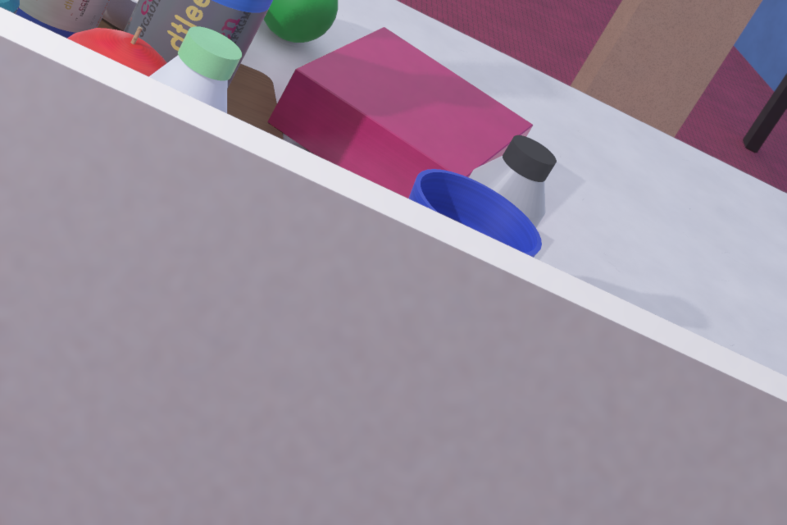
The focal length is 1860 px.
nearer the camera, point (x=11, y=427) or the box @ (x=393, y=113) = point (x=11, y=427)
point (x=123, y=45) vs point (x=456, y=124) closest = point (x=123, y=45)
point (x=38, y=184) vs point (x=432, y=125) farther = point (x=432, y=125)
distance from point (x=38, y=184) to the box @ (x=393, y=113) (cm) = 63.2
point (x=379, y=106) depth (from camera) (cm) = 121.9
